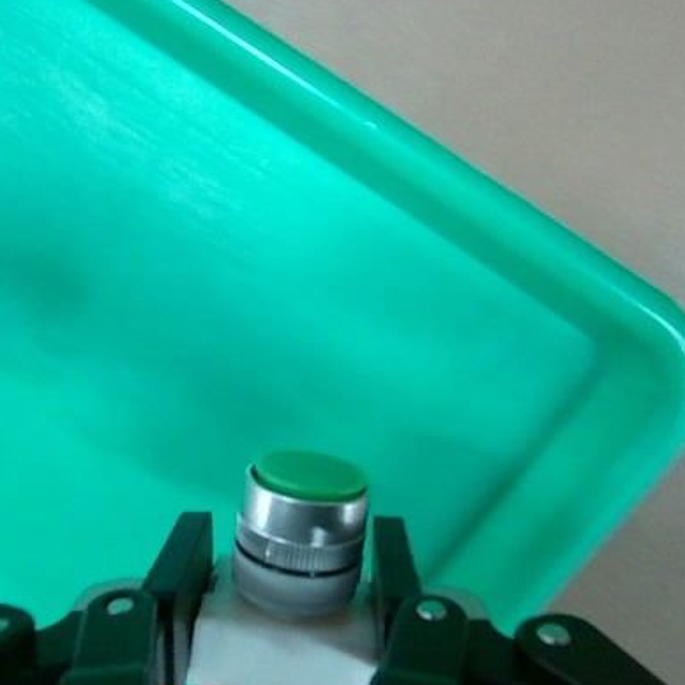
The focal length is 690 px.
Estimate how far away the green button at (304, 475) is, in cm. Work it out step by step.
Real span ≈ 2.4 cm
Endpoints: (254, 470), (366, 482)
Span in pixels = sqrt((366 - 254)^2 + (482 - 470)^2) = 113 px
Depth = focal length * real span / span in pixels = 690 * 2.4 / 113 = 14.7 cm
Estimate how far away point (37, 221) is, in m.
0.220
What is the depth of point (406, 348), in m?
0.212
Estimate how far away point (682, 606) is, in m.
0.220
